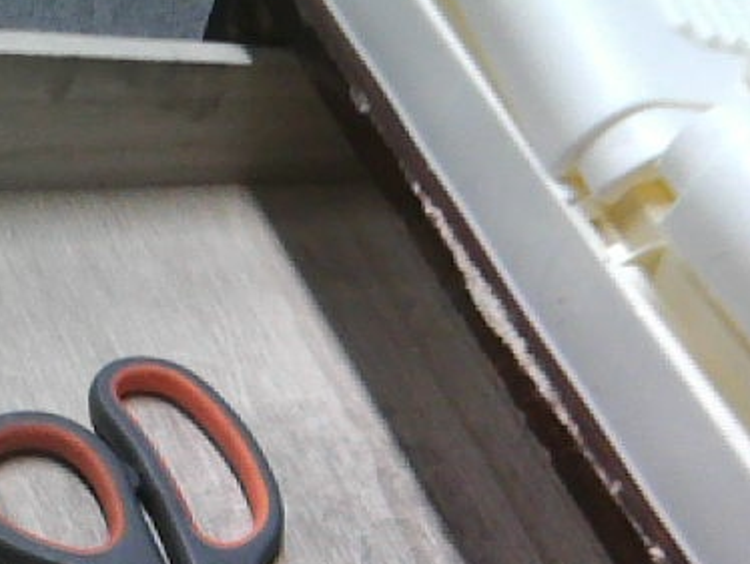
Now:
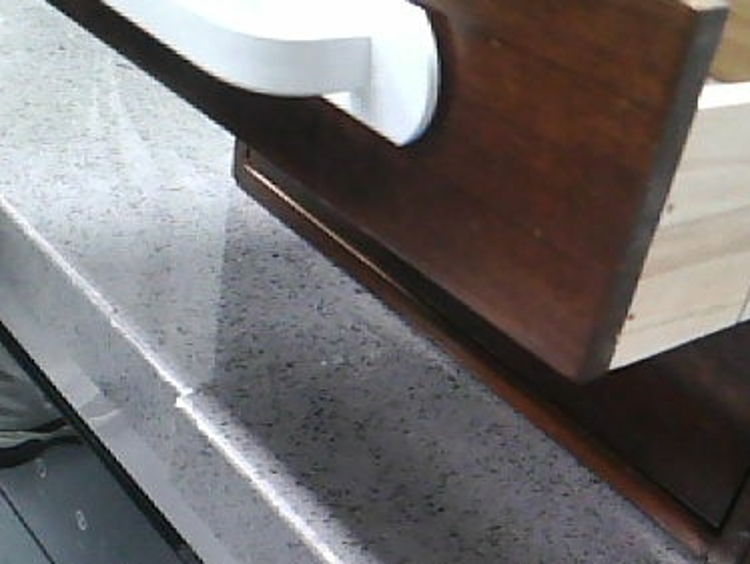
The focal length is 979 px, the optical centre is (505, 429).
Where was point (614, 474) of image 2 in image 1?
out of view
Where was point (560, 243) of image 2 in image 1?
out of view
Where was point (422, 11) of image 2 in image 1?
out of view
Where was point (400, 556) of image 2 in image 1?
out of view
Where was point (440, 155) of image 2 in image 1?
out of view
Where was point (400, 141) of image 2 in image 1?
out of view
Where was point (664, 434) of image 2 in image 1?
out of view
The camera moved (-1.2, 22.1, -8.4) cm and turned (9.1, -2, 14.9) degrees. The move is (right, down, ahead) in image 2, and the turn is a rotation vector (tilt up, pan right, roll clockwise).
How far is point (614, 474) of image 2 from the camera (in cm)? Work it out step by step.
In image 1: out of view, so can't triangulate
Depth by eye ≈ 37.3 cm
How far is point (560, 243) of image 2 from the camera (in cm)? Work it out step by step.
In image 1: out of view, so can't triangulate
Depth by eye ≈ 20.3 cm
